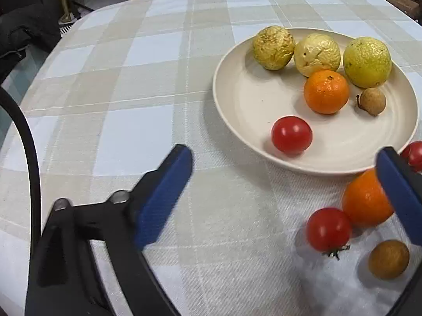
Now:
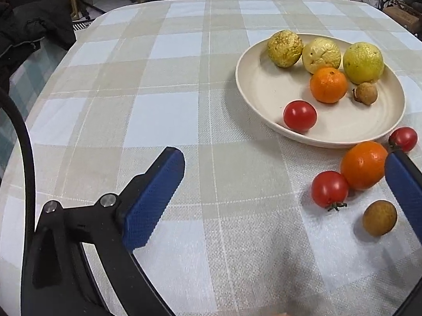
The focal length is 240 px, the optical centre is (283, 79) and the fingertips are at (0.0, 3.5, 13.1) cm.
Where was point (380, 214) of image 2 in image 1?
[389, 259]
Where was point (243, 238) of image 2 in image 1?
[227, 287]
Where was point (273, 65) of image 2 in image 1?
[261, 67]
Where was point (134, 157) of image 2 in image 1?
[104, 188]
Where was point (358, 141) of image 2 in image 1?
[364, 168]
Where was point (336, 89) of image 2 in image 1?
[336, 98]
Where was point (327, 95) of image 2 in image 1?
[325, 105]
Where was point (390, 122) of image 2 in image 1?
[401, 135]
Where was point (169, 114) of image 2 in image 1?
[141, 134]
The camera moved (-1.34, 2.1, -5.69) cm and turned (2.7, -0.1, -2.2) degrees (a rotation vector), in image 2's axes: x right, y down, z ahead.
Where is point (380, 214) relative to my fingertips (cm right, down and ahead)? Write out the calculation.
Same point in image 1: (389, 259)
Lens distortion: too large to triangulate
Depth ≈ 17.7 cm
Right of the camera ≈ 8.6 cm
Down from the camera ≈ 12.0 cm
From the fingertips = (right, down, depth) - fingertips = (8.6, 12.0, 17.7) - (0.0, 3.5, 13.1) = (8.6, 8.5, 4.6) cm
Between the fingers? no
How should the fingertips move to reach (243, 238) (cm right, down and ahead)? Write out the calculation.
Same point in image 1: (227, 287)
Lens distortion: too large to triangulate
Depth ≈ 17.6 cm
Right of the camera ≈ -3.5 cm
Down from the camera ≈ 14.1 cm
From the fingertips = (right, down, depth) - fingertips = (-3.5, 14.1, 17.6) - (0.0, 3.5, 13.1) = (-3.5, 10.6, 4.5) cm
Between the fingers? no
